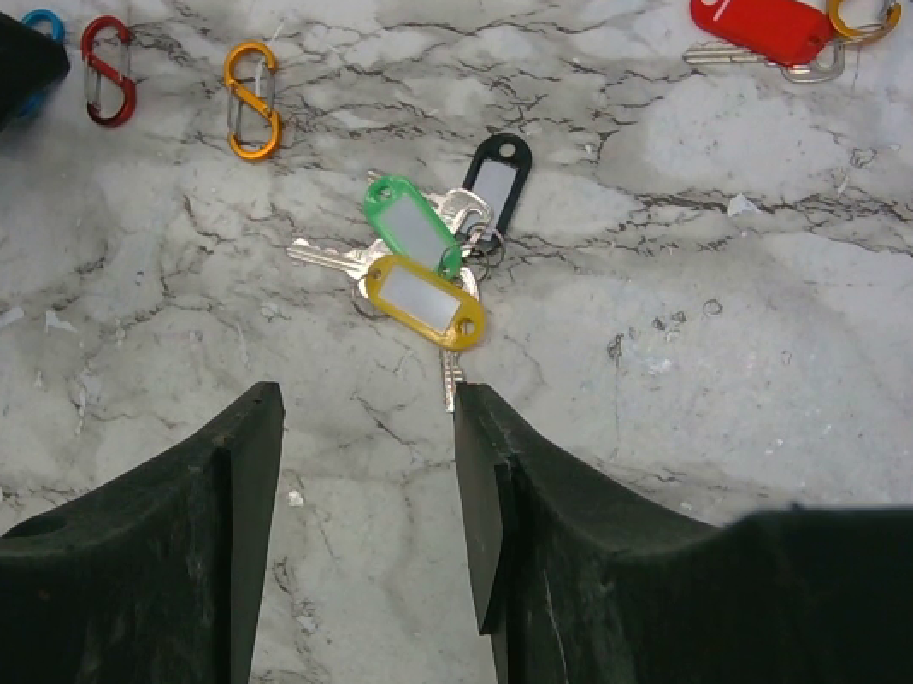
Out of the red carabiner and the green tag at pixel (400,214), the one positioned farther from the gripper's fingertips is the red carabiner.
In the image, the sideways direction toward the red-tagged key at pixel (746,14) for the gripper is right.
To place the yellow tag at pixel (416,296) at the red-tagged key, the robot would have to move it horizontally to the right in the image.
